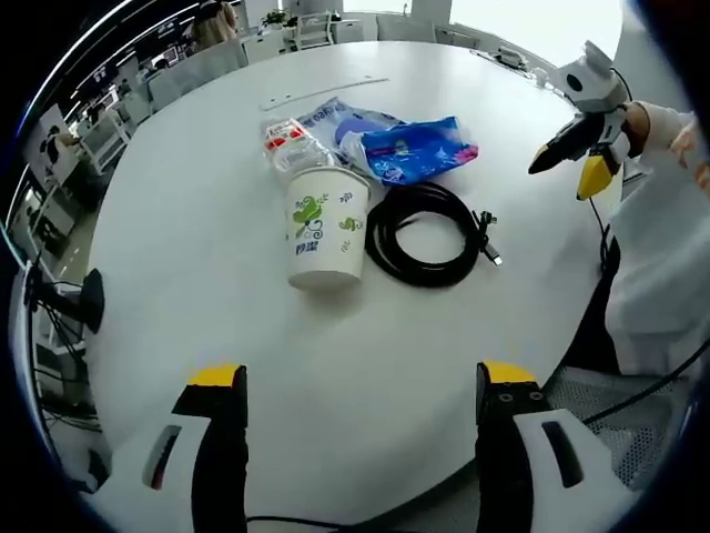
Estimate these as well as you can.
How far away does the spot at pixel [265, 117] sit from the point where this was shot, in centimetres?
It's about 33.3 centimetres away.

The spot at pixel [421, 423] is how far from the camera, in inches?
About 5.7 inches from the camera.

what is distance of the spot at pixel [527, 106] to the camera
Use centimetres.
Roughly 44.3 centimetres from the viewpoint.

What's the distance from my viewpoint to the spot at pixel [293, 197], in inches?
Around 6.4 inches.

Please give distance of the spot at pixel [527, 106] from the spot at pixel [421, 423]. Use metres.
Around 0.797 metres, point to point.

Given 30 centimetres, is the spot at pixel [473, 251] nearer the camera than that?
yes

